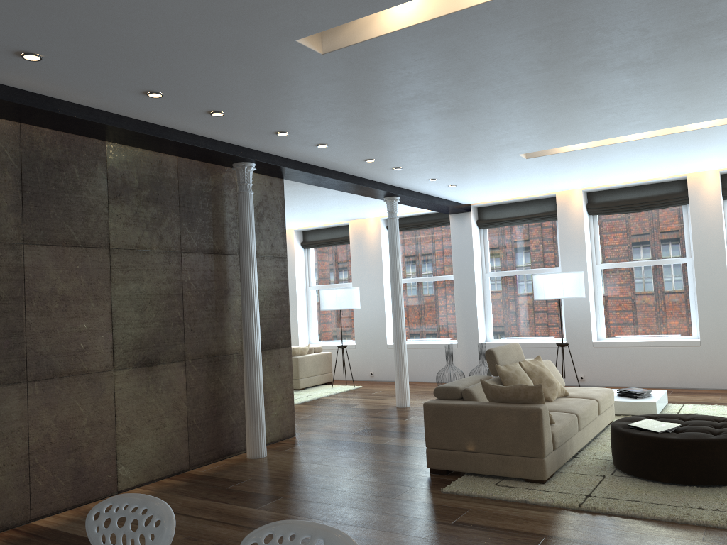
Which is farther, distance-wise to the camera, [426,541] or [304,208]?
[304,208]

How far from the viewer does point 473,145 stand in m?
6.44

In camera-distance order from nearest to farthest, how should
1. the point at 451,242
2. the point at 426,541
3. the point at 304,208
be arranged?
the point at 426,541 → the point at 304,208 → the point at 451,242

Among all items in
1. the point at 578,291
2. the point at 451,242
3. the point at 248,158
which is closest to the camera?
the point at 248,158

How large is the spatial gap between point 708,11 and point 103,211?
14.8ft

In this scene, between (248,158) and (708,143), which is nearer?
(248,158)

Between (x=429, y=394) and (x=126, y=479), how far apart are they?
17.4 ft

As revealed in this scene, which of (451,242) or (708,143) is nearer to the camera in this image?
(708,143)

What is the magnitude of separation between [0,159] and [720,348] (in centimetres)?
875

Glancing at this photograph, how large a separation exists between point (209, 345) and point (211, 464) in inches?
43.9

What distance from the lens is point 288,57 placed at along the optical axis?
3.94 metres

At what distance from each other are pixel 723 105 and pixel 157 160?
5024 mm

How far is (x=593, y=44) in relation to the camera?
13.1 feet

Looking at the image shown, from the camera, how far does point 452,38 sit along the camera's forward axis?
378 cm

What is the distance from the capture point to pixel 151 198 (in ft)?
18.4

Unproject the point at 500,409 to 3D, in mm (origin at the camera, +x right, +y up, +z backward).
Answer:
(1059, -1065, -4879)

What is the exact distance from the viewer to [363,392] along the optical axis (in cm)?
1020

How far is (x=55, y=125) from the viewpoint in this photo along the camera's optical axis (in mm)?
4732

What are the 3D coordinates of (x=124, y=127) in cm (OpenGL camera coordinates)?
(-186, 113, -491)

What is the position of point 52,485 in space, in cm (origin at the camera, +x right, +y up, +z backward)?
(-230, -157, -466)

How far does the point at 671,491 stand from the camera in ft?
14.4

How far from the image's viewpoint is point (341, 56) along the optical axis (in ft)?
13.0

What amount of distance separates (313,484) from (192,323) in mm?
1899
